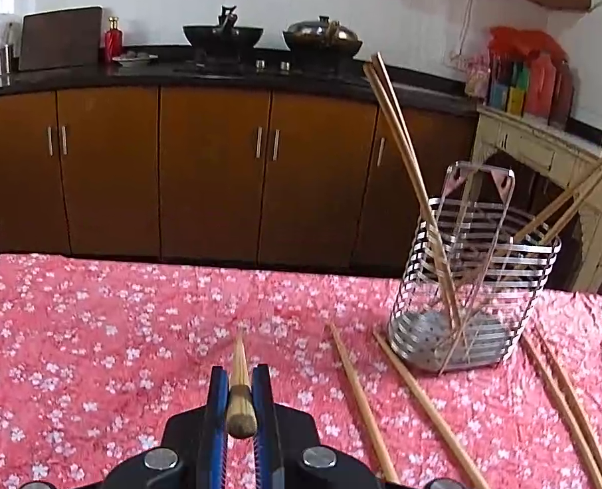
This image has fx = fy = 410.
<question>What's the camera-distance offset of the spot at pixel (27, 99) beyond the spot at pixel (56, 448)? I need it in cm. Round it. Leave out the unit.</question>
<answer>94</answer>
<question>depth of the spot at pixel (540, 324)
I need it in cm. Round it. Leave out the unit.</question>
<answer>43</answer>
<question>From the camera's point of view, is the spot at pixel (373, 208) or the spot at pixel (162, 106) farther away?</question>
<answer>spot at pixel (373, 208)</answer>
